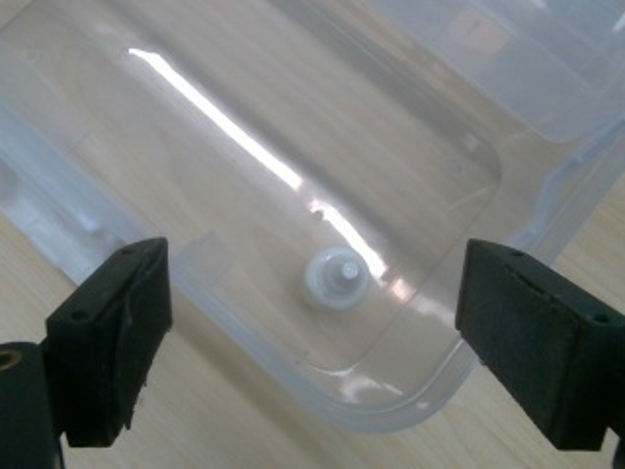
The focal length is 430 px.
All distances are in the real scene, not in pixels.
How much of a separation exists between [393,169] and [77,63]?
20.9 centimetres

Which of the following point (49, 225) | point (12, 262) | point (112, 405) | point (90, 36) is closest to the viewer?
point (112, 405)

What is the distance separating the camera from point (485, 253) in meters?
0.096

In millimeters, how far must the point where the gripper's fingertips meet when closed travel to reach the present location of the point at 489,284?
43

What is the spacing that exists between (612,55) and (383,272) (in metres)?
0.205

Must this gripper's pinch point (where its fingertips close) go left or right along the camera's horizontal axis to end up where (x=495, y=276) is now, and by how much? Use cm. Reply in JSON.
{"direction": "right", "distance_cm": 3.9}

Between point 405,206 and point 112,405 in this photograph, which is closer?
point 112,405

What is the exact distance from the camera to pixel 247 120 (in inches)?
10.21

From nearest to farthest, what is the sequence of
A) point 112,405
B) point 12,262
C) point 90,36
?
1. point 112,405
2. point 12,262
3. point 90,36

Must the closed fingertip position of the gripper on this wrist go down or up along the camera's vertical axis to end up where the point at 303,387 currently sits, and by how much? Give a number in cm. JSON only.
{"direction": "down", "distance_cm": 7.7}

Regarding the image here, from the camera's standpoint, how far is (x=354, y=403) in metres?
0.239

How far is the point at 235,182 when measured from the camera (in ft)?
0.829

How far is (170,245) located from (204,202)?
0.032 metres

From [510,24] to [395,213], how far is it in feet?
0.487

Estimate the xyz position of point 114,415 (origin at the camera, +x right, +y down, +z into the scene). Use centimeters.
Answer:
(-3.3, 3.0, 6.8)

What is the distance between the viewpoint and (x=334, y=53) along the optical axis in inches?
10.68

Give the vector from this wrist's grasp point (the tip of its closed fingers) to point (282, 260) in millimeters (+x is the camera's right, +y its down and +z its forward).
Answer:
(-17, 7, 135)

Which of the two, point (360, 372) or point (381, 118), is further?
point (381, 118)

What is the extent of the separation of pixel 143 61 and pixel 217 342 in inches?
7.11

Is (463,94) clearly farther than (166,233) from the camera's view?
Yes

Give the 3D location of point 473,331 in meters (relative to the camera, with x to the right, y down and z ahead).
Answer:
(0.037, 0.022, 0.101)

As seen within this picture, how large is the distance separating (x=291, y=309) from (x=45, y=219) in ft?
0.444

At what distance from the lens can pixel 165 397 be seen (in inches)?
9.01

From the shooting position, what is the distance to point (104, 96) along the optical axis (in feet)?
0.831

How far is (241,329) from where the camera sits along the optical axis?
0.239 m

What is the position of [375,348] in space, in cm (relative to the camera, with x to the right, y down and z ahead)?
(3.5, 6.5, 24.5)

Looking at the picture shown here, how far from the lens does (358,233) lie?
0.836 ft
